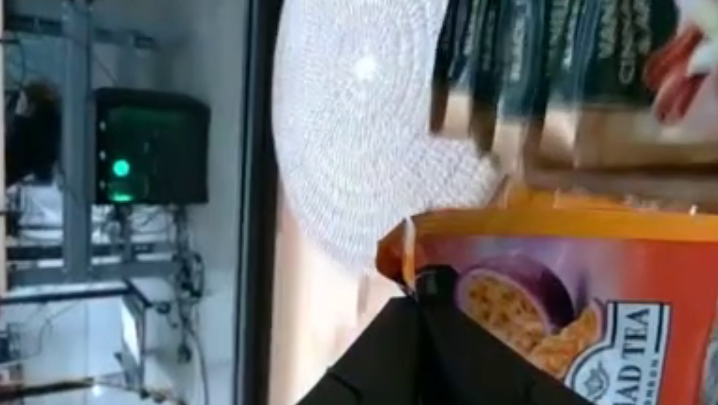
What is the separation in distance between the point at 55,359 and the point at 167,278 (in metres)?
1.015

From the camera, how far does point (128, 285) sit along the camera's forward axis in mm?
2892

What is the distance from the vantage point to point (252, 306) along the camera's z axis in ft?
1.271

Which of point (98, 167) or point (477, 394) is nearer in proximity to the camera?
point (477, 394)

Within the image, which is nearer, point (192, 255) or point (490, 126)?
point (490, 126)

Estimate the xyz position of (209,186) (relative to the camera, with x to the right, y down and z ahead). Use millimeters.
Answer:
(-619, -65, 2517)

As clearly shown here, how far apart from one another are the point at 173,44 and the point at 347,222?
271.5cm

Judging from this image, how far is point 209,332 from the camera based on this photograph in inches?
103.35

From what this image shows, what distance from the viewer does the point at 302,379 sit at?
1.189 ft

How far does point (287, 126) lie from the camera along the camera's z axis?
1.176ft

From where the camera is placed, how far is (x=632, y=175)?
13.1cm

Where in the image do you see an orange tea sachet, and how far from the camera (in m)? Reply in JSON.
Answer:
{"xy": [587, 319], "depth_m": 0.107}

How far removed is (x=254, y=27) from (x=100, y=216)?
2.420 m

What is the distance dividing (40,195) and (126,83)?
731 mm

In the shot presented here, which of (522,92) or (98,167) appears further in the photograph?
(98,167)

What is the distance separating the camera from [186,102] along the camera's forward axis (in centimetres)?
245.9

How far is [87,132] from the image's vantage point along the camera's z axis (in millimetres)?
2302

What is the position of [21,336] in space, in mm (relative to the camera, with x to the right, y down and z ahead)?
(-1788, 711, 3194)
